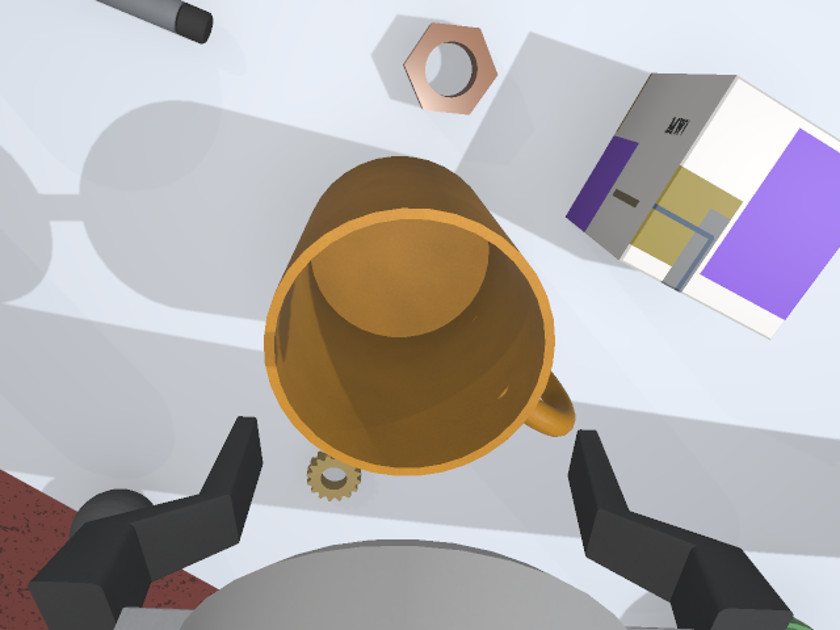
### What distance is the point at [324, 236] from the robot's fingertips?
0.065 meters

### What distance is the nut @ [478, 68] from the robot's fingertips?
0.167 meters

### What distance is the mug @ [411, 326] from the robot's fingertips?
0.158 meters

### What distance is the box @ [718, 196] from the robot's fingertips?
0.143 meters

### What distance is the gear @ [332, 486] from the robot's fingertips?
0.197 meters

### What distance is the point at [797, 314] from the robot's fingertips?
0.253 meters

